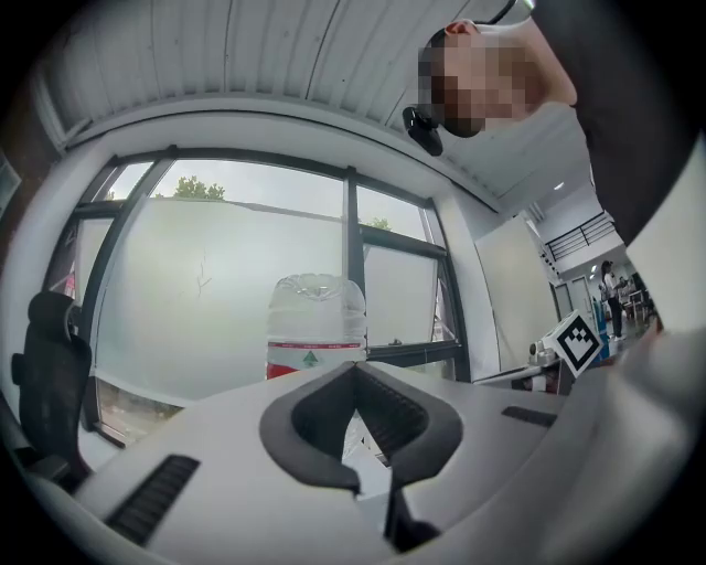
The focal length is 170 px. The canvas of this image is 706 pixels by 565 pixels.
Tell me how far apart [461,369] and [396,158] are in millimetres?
1794

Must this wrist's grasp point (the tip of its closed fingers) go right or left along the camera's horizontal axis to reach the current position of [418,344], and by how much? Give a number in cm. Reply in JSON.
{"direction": "right", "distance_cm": 41.2}

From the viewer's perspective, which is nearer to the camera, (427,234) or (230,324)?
(230,324)

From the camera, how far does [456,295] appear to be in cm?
122.9

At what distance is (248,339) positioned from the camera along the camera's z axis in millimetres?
735

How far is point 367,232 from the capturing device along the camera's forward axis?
1.113 metres

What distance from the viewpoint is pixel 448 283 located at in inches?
50.14

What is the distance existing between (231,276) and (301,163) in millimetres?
1069

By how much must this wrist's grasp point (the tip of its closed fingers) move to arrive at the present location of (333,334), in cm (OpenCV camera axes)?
(-4.3, 4.6, 19.2)

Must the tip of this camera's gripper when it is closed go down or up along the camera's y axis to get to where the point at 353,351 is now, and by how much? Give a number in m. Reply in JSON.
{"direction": "down", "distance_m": 0.085}

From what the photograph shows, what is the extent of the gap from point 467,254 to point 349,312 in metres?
1.299

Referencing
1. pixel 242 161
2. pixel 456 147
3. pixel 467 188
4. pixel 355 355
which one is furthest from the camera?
pixel 467 188

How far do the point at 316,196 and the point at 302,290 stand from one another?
3.622 feet

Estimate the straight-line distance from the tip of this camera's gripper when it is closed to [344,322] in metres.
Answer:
0.217

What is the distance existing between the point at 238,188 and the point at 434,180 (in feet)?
5.626

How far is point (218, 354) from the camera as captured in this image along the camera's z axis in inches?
25.79

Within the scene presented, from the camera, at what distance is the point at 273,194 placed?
3.496ft

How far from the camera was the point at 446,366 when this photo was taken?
1161mm

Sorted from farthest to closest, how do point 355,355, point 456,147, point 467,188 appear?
point 467,188 > point 456,147 > point 355,355

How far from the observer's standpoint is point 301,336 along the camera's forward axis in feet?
0.950

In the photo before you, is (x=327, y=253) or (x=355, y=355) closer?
(x=355, y=355)

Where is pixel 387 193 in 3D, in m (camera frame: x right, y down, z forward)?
(0.340, -0.856, 1.475)

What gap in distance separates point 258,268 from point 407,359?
1015mm

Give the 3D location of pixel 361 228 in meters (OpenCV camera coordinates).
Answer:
(0.059, -0.362, 1.096)

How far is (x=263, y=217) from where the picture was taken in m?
0.960

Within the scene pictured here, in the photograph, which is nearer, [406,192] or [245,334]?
[245,334]

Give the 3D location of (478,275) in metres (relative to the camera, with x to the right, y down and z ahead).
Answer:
(0.948, -0.051, 1.080)
